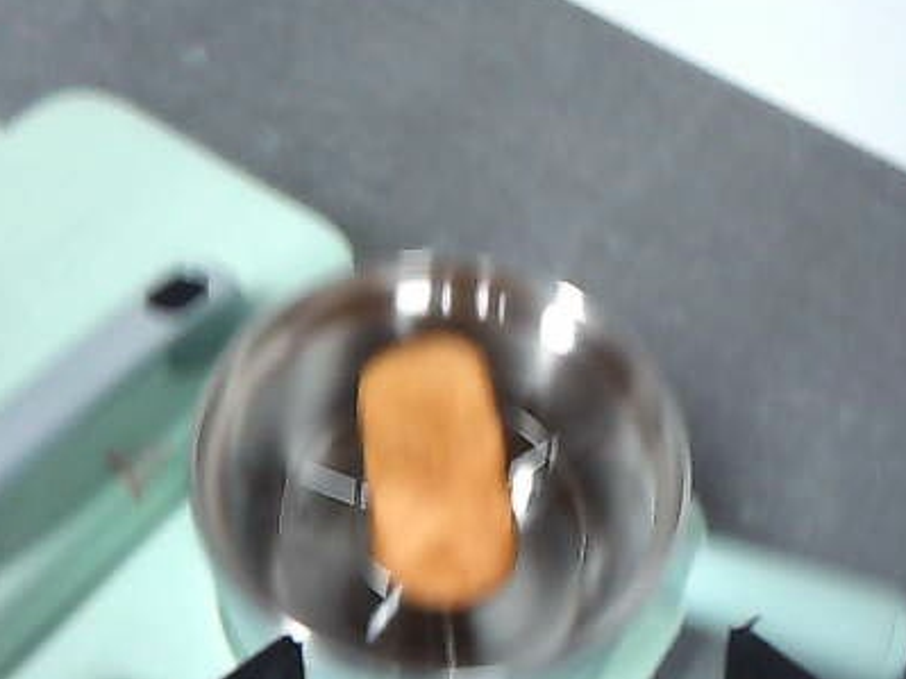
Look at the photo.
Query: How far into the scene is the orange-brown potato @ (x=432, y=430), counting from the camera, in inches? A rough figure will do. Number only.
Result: 13
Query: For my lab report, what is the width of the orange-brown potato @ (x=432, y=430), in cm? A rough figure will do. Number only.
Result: 4
